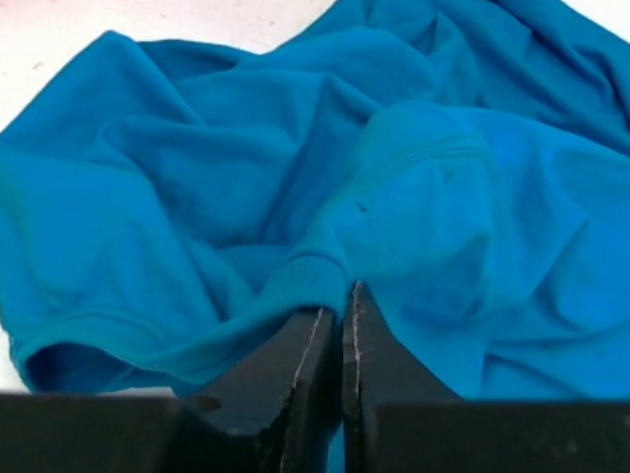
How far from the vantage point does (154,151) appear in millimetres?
303

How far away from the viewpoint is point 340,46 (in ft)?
0.98

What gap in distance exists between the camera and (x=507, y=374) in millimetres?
279

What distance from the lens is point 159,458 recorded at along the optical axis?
0.03 metres

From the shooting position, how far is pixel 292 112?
0.963ft

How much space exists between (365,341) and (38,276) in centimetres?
20.5

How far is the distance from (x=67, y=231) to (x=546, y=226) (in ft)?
0.70

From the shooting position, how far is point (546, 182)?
26.6 cm

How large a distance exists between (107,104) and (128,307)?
118mm

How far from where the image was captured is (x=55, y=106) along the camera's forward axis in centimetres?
31.2

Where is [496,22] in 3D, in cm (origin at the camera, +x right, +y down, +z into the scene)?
(10.5, -12.4, 33.5)

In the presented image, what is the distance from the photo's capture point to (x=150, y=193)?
27.6 centimetres

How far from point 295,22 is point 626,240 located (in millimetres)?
225

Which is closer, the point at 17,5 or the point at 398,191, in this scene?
the point at 398,191

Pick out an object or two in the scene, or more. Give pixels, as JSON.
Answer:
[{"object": "t-shirt", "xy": [491, 191]}]

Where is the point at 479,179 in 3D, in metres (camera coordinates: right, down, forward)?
(0.060, -0.021, 0.214)

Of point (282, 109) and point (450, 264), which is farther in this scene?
point (282, 109)

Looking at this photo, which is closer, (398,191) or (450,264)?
(398,191)
